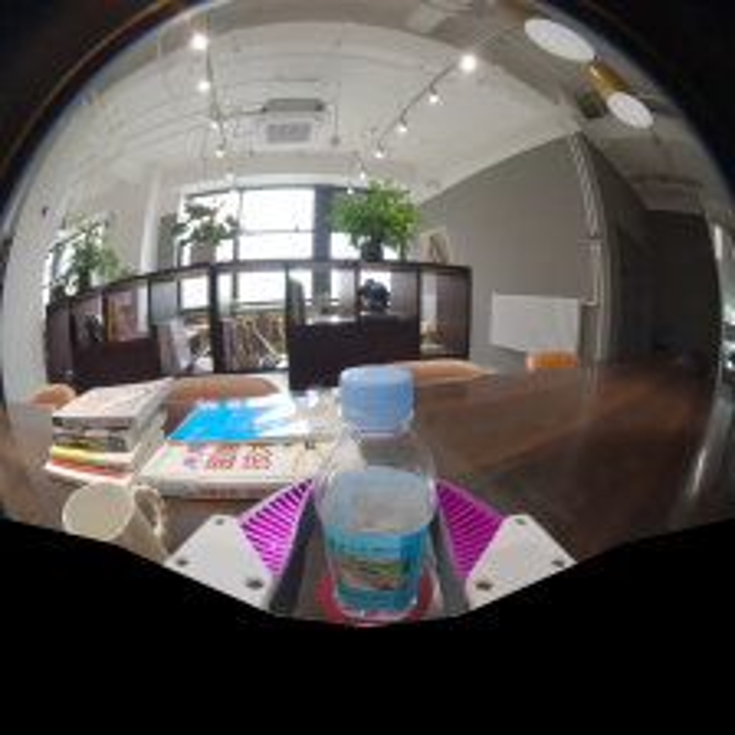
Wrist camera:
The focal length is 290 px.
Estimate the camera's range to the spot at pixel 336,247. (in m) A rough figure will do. 5.59 meters from the camera.
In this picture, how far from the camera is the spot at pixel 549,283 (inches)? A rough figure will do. It's about 106 inches away.
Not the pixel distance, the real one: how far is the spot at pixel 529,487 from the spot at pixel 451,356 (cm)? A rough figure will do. Best guess: 139 centimeters.
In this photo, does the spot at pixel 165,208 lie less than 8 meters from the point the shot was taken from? Yes
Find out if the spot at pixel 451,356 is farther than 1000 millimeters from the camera Yes
